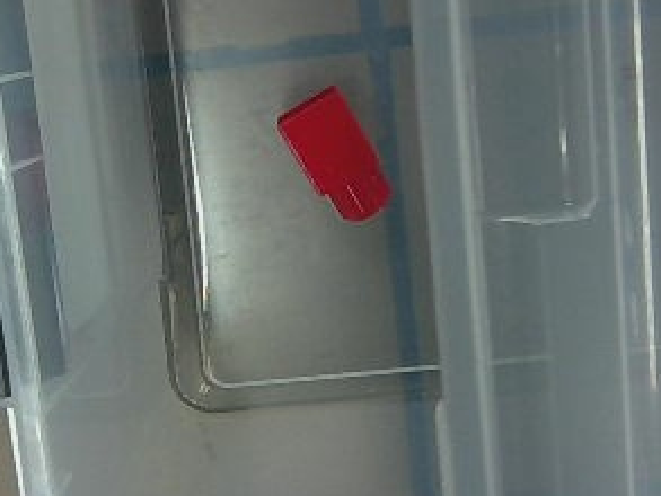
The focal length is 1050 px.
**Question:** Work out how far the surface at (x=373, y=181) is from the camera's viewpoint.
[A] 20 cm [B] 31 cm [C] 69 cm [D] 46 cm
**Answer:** D

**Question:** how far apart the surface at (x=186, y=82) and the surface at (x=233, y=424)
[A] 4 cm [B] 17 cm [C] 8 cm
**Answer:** B

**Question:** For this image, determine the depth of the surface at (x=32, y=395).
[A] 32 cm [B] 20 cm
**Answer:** A

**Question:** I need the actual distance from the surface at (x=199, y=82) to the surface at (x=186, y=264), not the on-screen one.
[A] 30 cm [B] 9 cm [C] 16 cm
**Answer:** B

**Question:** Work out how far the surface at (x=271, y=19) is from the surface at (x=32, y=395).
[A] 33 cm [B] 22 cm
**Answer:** B

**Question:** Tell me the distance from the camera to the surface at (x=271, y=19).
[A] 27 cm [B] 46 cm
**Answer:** B

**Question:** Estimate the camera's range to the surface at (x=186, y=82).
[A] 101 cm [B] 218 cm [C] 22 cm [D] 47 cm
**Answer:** D

